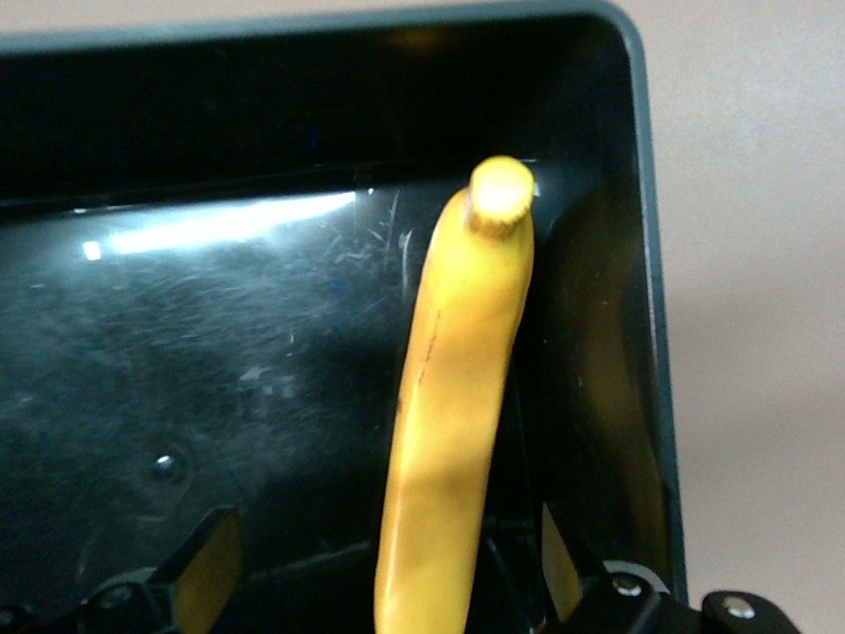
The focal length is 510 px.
**Lateral offset, tool tip to the banana? No need to be exact. Spell it out.**
right two centimetres

**wrist view, how much up or down to line the jaws with the banana? No need to be exact. Spell it out.**
up four centimetres

**how far in front of the tool tip is the banana, along the approach
No need to be exact. Spell it out.**
two centimetres

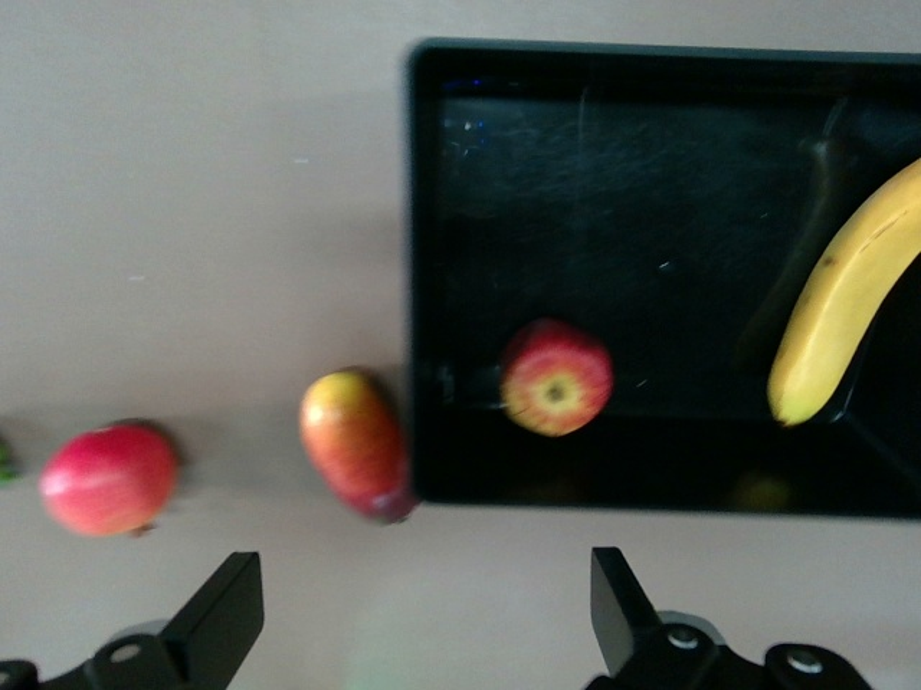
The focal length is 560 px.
**Lateral offset, tool tip to the mango? No need to be exact. Spell it out.**
left six centimetres

**how far in front of the tool tip is the mango, along the approach
No need to be exact. Spell it out.**
twenty-one centimetres

